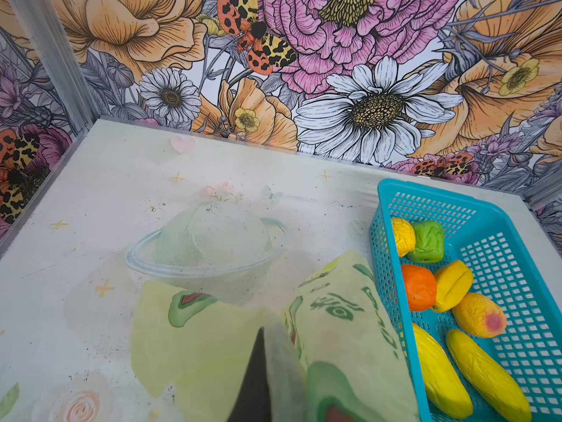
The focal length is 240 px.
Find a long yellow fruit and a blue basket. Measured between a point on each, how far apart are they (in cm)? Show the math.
Long yellow fruit: pixel (489, 378), depth ~ 33.0 cm
Blue basket: pixel (537, 350), depth ~ 35.4 cm
Gap in the image plane ~ 9.4 cm
Depth gap = 35.4 - 33.0 = 2.4 cm
Total distance = sqrt(gap in the image plane**2 + depth gap**2) = sqrt(9.4**2 + 2.4**2) = 9.7 cm
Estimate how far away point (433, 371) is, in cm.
32.6
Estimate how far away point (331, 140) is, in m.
0.591
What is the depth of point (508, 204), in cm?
64.2
